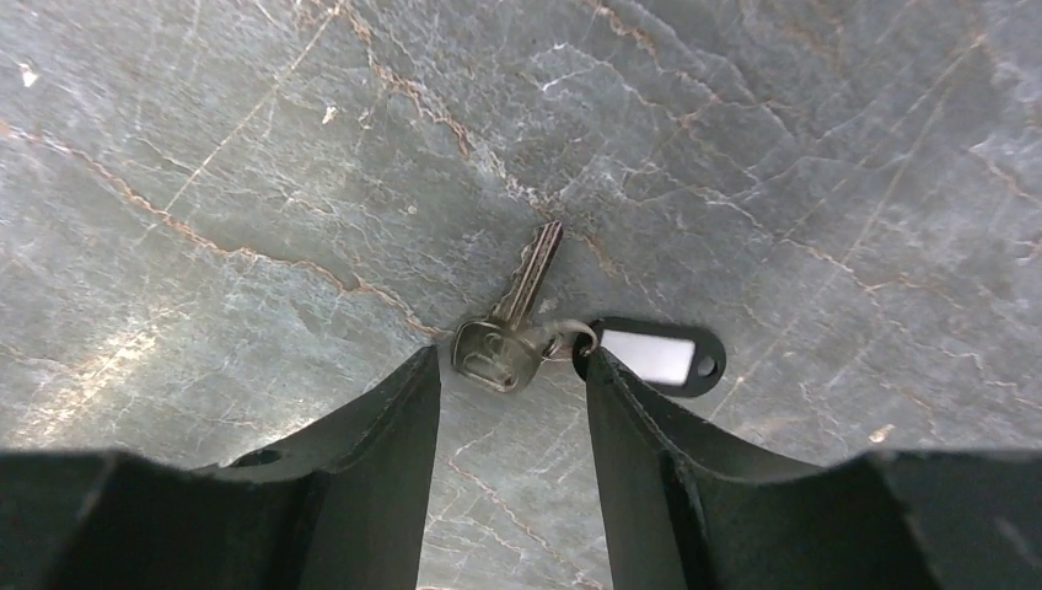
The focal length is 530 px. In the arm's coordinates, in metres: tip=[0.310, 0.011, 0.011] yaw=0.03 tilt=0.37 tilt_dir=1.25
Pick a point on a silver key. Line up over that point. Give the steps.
Silver key: at (497, 344)
Spot straight below the gripper: (512, 355)
Gap right in the image ≈ -0.004 m
Gap up in the image ≈ 0.004 m
Image right, in the arm's axes = (cos(yaw), sin(yaw)) = (cos(0.03), sin(0.03)) = (1.000, 0.030)
Image up, in the arm's axes = (-sin(yaw), cos(yaw)) = (-0.030, 1.000)
Move = gap right × image right + gap up × image up = -0.004 × (1.000, 0.030) + 0.004 × (-0.030, 1.000) = (-0.004, 0.004) m
New position = tip + move = (0.310, 0.011) + (-0.004, 0.004) = (0.306, 0.015) m
Distance to move = √((-0.004)² + 0.004²) = 0.006 m
Lined up before moving (within 0.02 m)? 0.006 < 0.02, so yes
